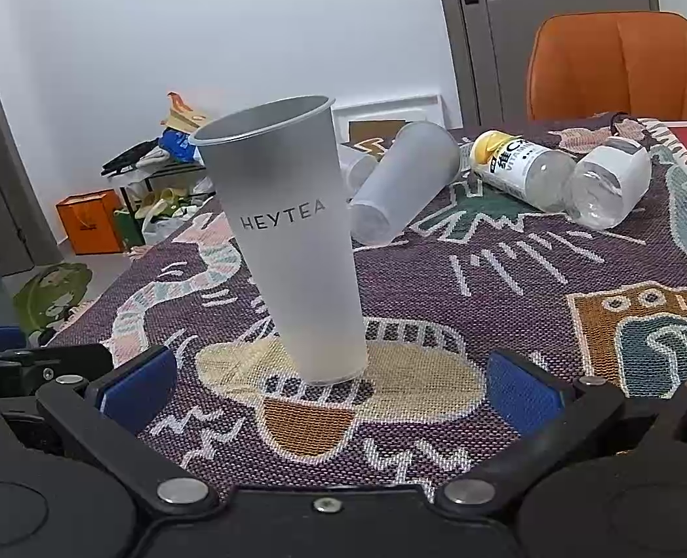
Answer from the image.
- Euclidean distance the surface at (220, 103) to the orange chair located at (632, 66): 170 cm
- the surface at (540, 52)–the surface at (4, 176) distance: 278 cm
- greater camera distance (the surface at (377, 364), the orange chair located at (632, 66)): the orange chair located at (632, 66)
